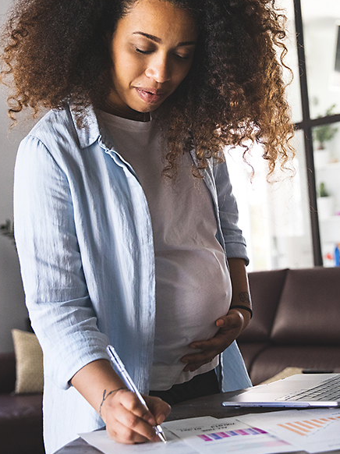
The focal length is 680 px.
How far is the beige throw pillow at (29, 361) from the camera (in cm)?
358.6
